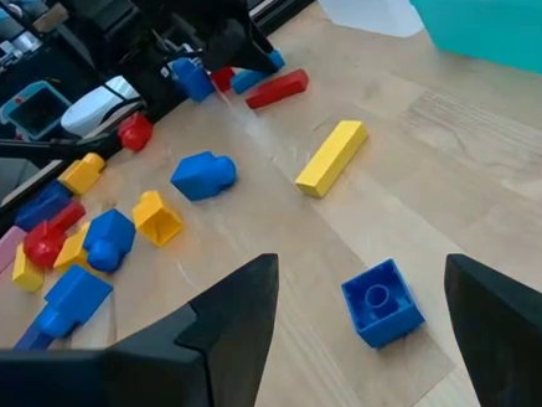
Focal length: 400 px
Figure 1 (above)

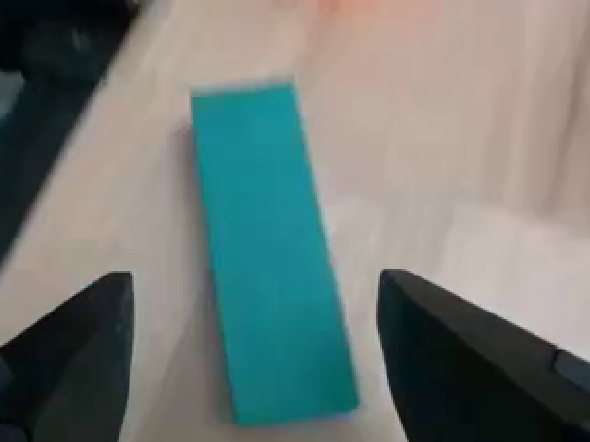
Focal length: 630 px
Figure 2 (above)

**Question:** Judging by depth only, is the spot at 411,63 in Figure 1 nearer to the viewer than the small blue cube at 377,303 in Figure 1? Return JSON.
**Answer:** {"value": false}

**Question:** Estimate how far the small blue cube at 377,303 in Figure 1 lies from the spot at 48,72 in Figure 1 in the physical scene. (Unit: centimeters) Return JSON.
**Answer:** {"value_cm": 264.6}

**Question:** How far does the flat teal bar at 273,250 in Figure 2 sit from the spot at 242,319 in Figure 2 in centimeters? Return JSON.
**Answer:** {"value_cm": 1.6}

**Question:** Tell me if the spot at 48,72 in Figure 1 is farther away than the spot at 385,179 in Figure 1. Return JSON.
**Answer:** {"value": true}

